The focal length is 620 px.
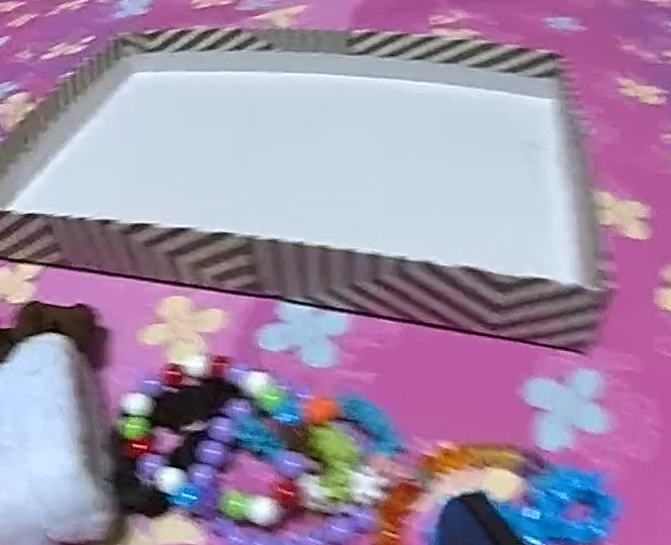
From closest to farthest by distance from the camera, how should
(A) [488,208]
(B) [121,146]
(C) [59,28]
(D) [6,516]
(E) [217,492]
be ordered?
(D) [6,516]
(E) [217,492]
(A) [488,208]
(B) [121,146]
(C) [59,28]

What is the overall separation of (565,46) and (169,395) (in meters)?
0.438

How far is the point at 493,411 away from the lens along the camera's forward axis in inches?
9.07

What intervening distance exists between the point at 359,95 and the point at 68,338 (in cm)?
26.4

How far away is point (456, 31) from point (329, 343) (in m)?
0.354

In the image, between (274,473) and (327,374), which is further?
(327,374)

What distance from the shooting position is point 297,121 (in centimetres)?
38.5

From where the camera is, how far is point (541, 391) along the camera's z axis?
23.6 centimetres

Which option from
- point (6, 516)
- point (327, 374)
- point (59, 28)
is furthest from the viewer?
point (59, 28)

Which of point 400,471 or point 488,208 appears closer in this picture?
point 400,471

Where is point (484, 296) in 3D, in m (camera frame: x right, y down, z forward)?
(0.060, 0.009, 0.242)

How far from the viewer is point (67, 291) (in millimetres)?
285

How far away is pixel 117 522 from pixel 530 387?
0.545 ft

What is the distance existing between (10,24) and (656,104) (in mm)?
675

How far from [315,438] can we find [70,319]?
0.111m

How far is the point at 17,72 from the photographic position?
50.4 centimetres

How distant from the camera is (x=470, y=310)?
9.82 inches

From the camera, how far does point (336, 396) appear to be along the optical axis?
0.237 meters

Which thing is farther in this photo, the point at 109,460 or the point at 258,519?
the point at 109,460

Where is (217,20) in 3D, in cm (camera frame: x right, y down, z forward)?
(-10.1, -24.0, 54.4)

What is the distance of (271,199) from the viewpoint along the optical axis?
327 millimetres

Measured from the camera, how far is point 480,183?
33.3cm

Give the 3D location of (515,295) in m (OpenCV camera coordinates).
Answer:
(0.072, 0.008, 0.237)
